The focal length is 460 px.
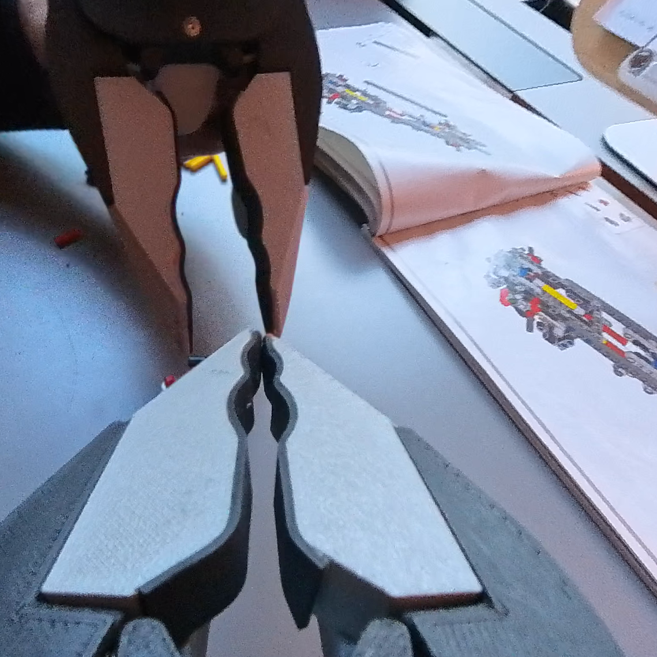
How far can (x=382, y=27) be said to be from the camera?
19.55 inches

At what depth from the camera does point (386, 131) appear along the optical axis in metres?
0.338

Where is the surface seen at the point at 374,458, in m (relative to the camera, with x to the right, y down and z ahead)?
(0.008, 0.025, 0.088)

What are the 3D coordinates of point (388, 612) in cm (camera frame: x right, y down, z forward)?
(0.8, 3.9, 6.1)

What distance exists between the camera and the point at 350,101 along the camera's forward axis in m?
0.370

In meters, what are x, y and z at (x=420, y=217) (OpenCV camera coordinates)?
(0.052, -0.064, 0.304)

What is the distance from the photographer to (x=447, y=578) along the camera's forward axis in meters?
0.066

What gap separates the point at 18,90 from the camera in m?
0.246

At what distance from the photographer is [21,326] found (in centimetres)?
20.9

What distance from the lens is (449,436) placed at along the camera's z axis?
0.735 feet

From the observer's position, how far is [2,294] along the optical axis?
0.715 ft

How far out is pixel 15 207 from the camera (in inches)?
10.09
